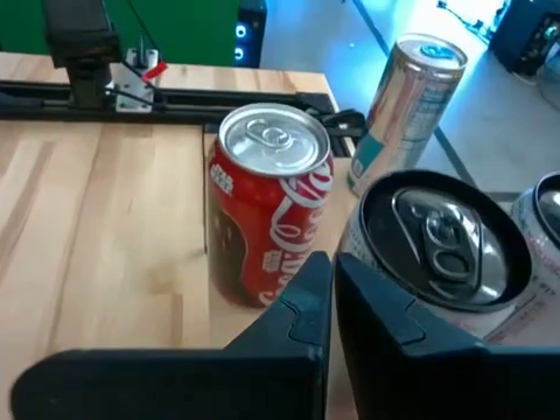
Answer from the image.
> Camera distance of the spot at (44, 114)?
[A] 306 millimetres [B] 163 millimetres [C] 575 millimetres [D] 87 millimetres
C
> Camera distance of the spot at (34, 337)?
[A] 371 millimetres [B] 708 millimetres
A
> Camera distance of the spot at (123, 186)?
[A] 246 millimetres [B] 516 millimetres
B
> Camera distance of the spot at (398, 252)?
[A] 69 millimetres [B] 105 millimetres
B
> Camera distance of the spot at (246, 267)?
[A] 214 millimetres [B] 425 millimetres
A
